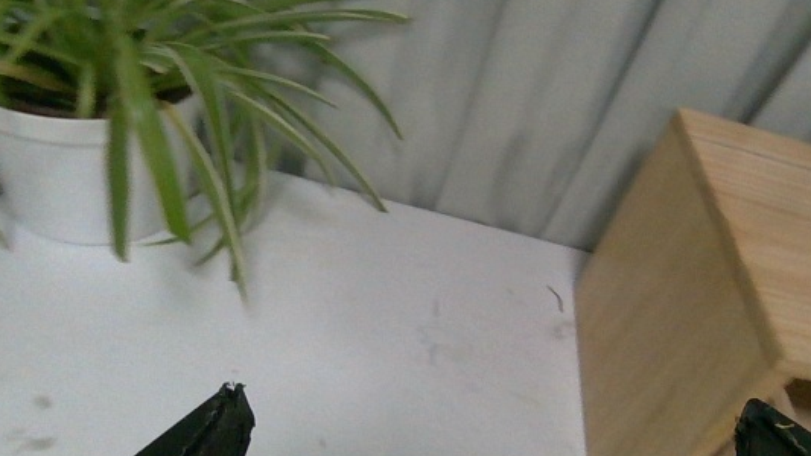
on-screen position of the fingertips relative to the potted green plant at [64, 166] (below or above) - below
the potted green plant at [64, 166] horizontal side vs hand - left
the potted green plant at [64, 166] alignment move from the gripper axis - 0.270 metres to the left and 0.085 metres down
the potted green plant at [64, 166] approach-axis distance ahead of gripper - 0.333 metres
